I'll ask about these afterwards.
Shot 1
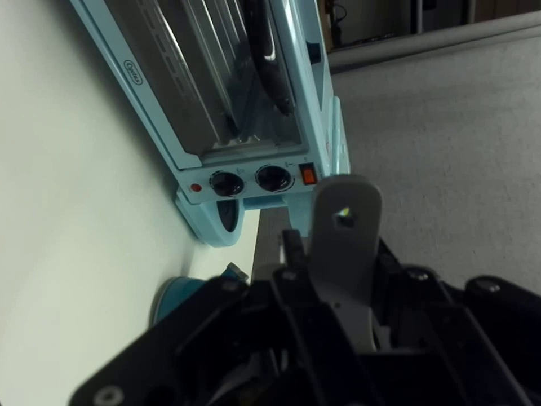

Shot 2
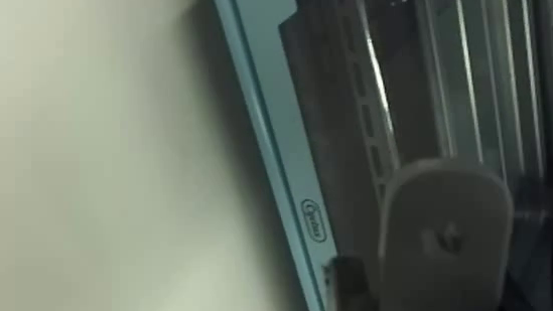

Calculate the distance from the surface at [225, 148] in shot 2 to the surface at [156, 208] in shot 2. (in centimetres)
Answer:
Around 5.9 cm.
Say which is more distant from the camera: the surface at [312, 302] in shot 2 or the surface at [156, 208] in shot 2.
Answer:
The surface at [312, 302] in shot 2.
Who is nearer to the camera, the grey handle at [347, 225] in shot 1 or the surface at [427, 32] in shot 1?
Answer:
The grey handle at [347, 225] in shot 1.
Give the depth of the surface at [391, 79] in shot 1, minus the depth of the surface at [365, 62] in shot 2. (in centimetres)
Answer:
132.3 cm.
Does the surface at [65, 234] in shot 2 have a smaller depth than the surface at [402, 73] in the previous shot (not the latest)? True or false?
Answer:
True.
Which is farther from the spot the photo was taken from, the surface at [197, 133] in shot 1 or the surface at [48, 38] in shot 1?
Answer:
The surface at [197, 133] in shot 1.
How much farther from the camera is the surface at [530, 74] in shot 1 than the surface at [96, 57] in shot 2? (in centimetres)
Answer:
112.3 cm.
